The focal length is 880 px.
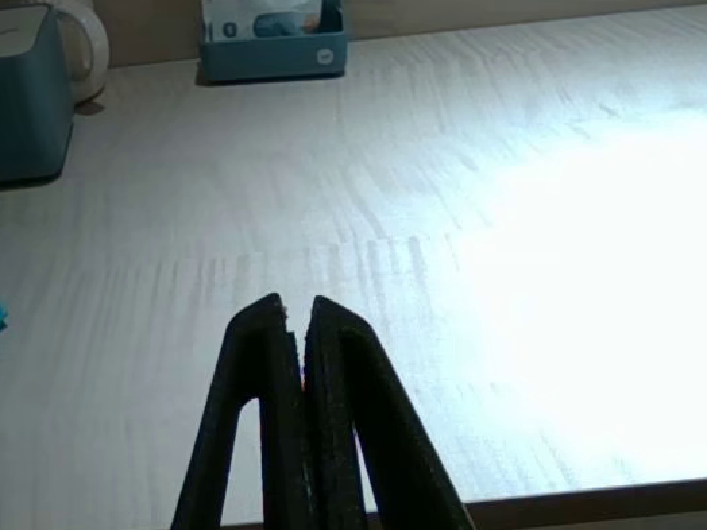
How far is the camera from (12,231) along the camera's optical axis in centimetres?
52.5

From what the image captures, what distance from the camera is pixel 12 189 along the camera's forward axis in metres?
0.569

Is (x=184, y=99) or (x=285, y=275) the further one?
(x=184, y=99)

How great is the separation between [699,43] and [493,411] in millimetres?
469

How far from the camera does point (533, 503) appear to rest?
0.352 metres

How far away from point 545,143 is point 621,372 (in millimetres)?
230

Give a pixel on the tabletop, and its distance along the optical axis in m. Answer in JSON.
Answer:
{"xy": [564, 267], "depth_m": 0.483}

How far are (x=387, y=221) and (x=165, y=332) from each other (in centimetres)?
15.5

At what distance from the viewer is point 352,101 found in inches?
26.59

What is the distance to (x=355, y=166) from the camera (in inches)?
23.11

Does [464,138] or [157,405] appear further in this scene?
[464,138]

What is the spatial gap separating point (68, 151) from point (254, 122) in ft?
0.447

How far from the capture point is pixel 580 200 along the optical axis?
54.3 cm

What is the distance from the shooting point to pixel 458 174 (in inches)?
22.54

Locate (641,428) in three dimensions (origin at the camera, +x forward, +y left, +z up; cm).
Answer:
(38.3, -11.8, -6.9)

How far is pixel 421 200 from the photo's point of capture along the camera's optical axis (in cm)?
54.7

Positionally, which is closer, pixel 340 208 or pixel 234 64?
pixel 340 208

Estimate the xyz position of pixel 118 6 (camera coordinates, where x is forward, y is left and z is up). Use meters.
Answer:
(0.720, 0.194, 0.211)
